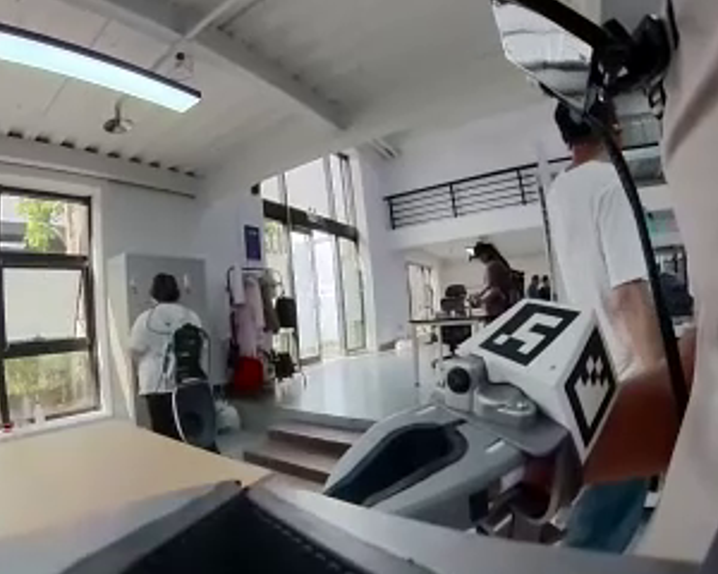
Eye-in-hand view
Prompt: How far is pixel (336, 338) from where the picture was taken?
Response: I'd estimate 6.63 meters.

Prompt: pixel (108, 147) or pixel (68, 27) nearer to camera
Response: pixel (68, 27)

Prompt: How much distance separates the camera from pixel (317, 285)?
Response: The depth is 6.37 meters.

Prompt: In terms of distance from the camera, does pixel (137, 8) exceed pixel (132, 398)?
Response: No

Prompt: Give me the depth of pixel (89, 187).
Response: It's 2.93 meters away.

Prompt: What's the 3D distance pixel (132, 398) to pixel (317, 285)?
Response: About 4.01 meters, straight-line.

